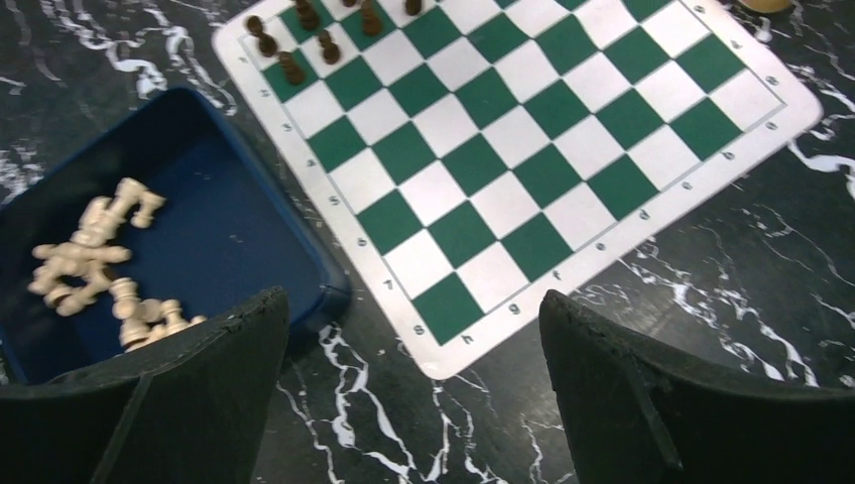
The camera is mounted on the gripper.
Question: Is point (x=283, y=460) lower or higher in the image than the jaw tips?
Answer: lower

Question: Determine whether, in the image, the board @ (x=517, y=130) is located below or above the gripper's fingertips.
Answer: above

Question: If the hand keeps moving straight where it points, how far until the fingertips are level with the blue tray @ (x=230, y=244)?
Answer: 12.4 centimetres

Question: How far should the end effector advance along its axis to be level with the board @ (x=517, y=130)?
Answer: 18.7 centimetres

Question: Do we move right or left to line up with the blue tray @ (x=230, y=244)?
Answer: left

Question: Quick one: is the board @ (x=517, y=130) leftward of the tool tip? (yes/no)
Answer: no

